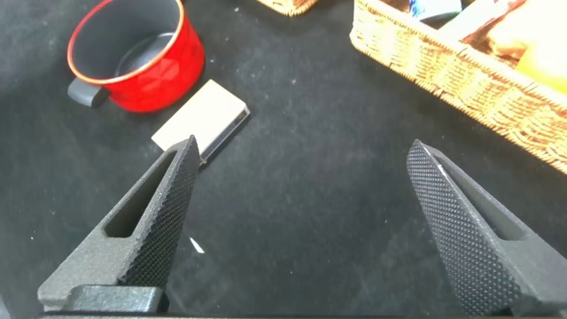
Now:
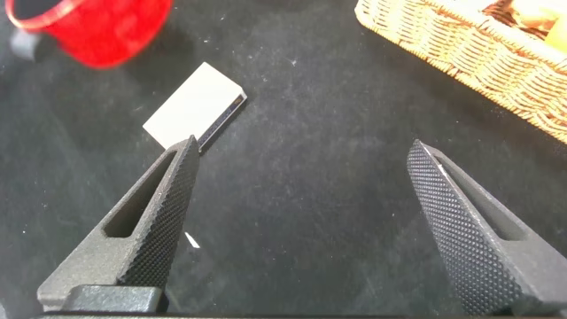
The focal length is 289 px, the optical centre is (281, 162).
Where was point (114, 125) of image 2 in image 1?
[123, 137]
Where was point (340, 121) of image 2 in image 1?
[337, 136]
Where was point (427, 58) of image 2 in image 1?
[415, 80]
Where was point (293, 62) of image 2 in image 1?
[293, 81]
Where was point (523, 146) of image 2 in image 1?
[501, 160]
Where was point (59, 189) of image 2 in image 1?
[68, 196]
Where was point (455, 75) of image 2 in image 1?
[440, 96]
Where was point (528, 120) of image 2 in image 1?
[505, 136]
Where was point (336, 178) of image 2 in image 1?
[333, 188]
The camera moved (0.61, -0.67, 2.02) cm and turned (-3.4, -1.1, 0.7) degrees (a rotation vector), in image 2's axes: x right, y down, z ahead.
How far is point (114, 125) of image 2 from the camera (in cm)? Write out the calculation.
Same point in image 1: (123, 137)
Lens distortion: small
Corrected for the turn = (123, 137) rotated by (3.4, 1.1, -0.7) degrees = (129, 122)
Shift in x = 129 − 114 = 15 px
Pixels from centre = 129 − 281 = -152 px
Depth = (focal length × move right − pixels from centre × move ahead) / shift = (289 × 0.61 − (-152) × 2.02) / 15 = (176.29 − (-307.04)) / 15 = 483.33 / 15 = 32.2 cm
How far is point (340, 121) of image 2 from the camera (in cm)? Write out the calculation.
Same point in image 1: (337, 136)
Lens distortion: small
Corrected for the turn = (337, 136) rotated by (3.4, 1.1, -0.7) degrees = (343, 118)
Shift in x = 343 − 340 = 3 px, too small to triangulate
Estimated depth ≈ 27.0 cm
